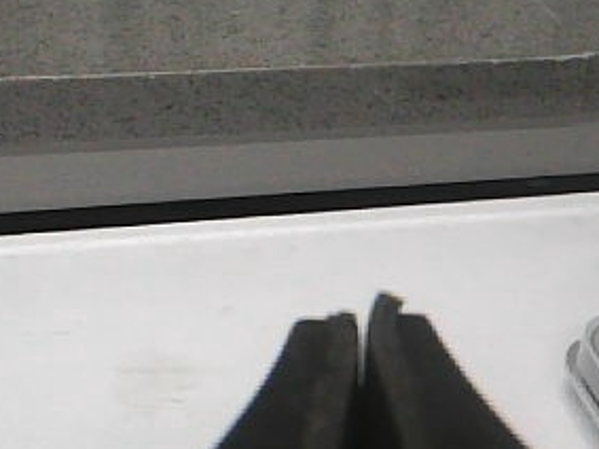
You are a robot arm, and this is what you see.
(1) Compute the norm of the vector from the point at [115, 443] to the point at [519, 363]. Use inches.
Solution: Approximately 7.5 inches.
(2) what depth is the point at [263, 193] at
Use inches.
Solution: It's 23.8 inches away.
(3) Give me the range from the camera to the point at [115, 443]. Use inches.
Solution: It's 18.1 inches away.
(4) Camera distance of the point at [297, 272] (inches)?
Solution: Estimated at 22.2 inches.
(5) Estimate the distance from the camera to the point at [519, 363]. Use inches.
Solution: That's 19.8 inches.
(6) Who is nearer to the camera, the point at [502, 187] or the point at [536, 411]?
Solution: Going with the point at [536, 411].
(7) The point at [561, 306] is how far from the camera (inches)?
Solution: Somewhere near 21.3 inches.
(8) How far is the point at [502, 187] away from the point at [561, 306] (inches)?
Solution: They're about 4.5 inches apart.
